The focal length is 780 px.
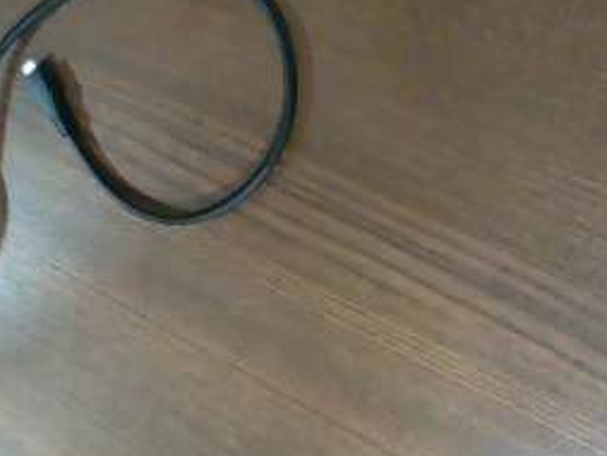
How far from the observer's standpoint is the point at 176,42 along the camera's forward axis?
36.9 centimetres

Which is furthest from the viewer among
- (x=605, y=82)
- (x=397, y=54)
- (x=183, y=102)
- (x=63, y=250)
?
(x=63, y=250)

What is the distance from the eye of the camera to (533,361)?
336 mm

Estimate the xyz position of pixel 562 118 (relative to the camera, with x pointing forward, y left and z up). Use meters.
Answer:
(0.325, -0.098, 0.042)

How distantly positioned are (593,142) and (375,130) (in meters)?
0.08

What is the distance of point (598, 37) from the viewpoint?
0.32m

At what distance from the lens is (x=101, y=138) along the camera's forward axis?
38.7cm

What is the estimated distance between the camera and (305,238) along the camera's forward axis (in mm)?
360

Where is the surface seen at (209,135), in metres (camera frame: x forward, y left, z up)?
(0.369, 0.045, 0.044)

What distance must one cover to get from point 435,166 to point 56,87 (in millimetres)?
194

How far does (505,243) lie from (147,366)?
18.0 cm

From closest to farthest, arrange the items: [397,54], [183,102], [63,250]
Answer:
[397,54], [183,102], [63,250]

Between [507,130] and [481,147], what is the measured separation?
0.01m

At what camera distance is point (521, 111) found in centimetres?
32.9

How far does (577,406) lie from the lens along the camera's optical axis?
0.33 metres

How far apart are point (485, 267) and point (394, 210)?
0.04 m

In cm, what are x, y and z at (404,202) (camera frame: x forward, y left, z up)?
(34.5, -4.1, 1.1)

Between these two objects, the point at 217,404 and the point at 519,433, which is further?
the point at 217,404

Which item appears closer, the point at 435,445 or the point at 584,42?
the point at 584,42

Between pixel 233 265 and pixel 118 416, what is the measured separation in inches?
4.20

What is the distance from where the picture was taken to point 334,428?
36.4 cm

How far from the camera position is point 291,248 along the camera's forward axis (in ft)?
1.19
